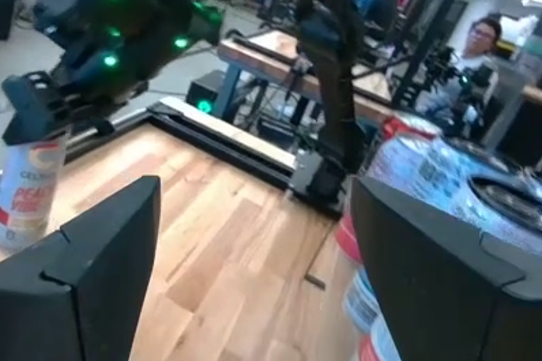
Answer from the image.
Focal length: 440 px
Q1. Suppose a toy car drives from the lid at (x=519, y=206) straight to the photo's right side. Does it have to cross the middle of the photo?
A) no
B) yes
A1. A

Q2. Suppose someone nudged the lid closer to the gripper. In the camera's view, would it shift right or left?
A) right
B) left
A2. B

